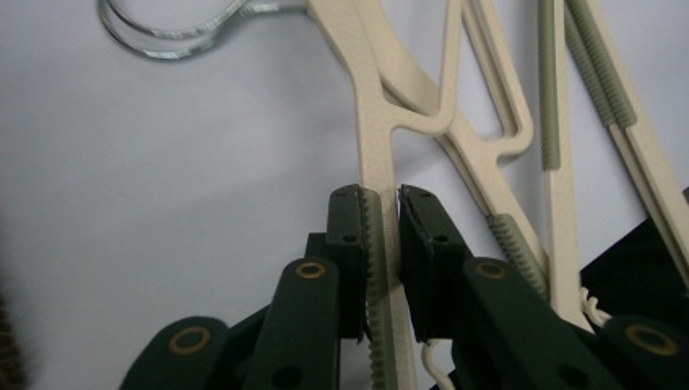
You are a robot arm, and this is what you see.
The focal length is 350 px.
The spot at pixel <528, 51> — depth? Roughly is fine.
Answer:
About 16 centimeters.
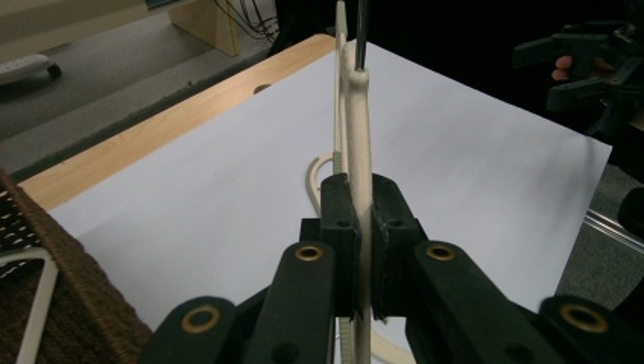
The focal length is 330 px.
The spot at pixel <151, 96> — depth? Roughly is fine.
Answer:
About 150 centimeters.
